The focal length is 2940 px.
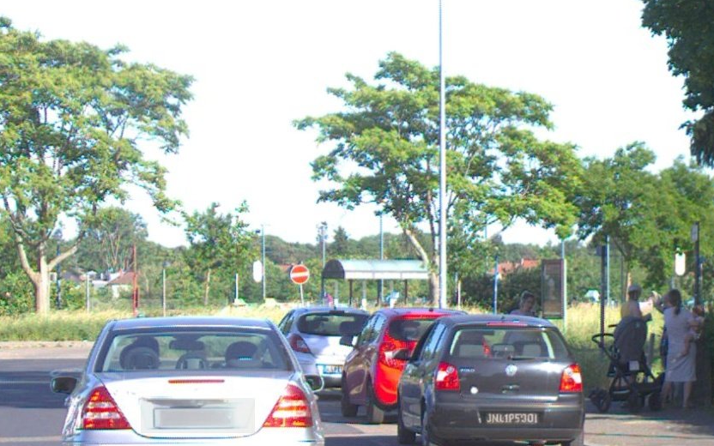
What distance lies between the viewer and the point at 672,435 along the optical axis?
33005 mm

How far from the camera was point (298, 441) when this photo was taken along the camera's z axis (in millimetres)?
18047

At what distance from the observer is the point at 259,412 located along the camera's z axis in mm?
17907

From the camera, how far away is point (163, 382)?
59.2 ft

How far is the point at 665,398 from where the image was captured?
38.8 meters
